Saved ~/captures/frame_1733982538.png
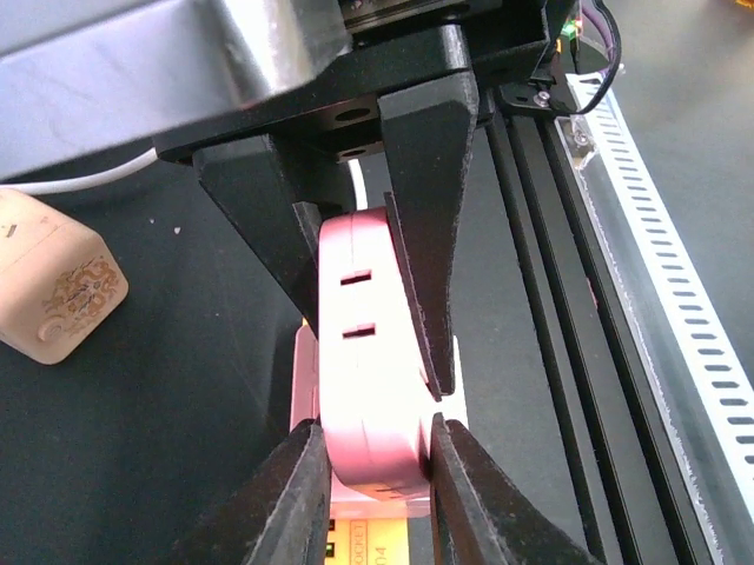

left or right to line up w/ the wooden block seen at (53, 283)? Left
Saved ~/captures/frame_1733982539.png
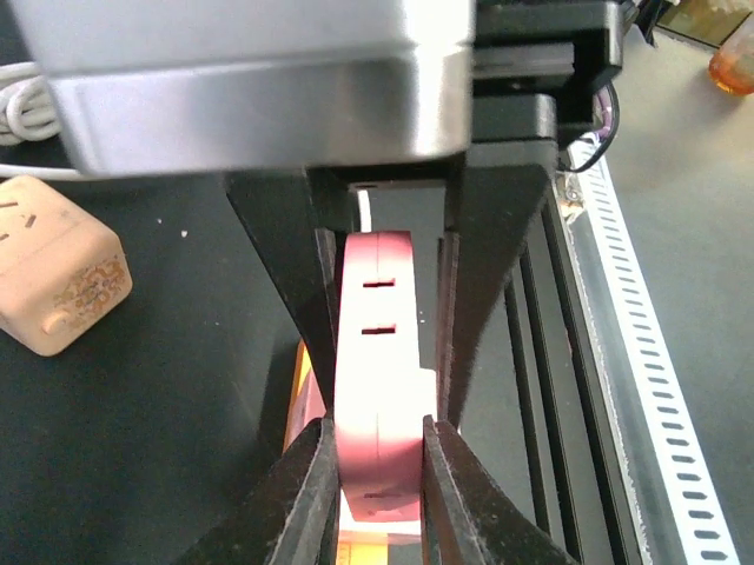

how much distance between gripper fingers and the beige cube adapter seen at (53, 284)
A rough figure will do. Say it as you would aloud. Eighteen centimetres
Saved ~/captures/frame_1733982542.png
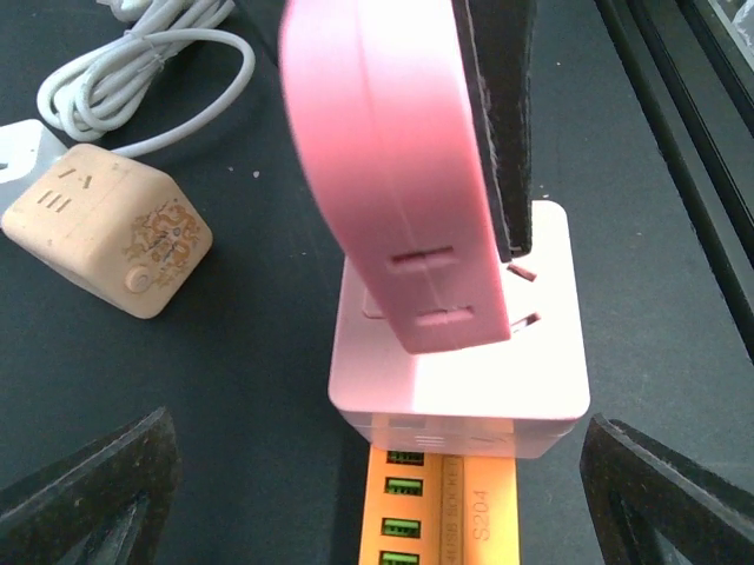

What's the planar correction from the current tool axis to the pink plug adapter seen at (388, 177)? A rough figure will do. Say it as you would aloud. Right: zero centimetres; up: six centimetres
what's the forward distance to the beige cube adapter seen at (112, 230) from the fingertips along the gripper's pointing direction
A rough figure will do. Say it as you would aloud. Eleven centimetres
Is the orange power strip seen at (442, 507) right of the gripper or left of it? Right
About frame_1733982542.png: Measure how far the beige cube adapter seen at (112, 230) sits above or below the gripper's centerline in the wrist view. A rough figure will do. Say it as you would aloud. Up: one centimetre
